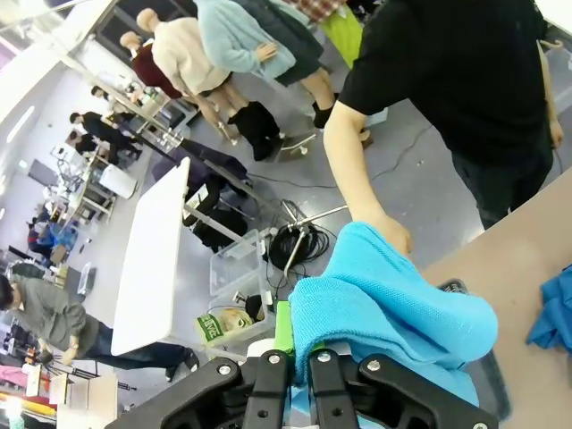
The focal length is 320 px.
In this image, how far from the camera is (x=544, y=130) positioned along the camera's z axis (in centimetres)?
68.5

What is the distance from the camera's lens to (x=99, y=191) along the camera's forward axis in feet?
19.797

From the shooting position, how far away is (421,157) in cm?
193.2

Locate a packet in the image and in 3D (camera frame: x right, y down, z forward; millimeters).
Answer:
(224,326), at (-443, 775, 2137)

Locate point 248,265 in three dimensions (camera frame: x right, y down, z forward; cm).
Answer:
(-30.5, 38.3, 241.7)

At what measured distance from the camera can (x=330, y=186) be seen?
2.320 m

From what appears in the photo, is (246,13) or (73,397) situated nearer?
(246,13)

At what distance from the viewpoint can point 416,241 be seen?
1.699m

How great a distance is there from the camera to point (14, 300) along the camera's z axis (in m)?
1.431

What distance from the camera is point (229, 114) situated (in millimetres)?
2866

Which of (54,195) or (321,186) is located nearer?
(321,186)

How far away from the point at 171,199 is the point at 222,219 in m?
0.730

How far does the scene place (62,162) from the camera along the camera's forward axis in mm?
5714

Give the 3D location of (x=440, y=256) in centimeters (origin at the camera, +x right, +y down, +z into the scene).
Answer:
(79.5, 21.5, 156.7)

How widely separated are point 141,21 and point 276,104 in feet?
5.586

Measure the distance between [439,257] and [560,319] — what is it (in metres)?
1.177

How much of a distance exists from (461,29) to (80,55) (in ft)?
23.625

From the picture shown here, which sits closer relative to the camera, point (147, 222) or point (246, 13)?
point (246, 13)
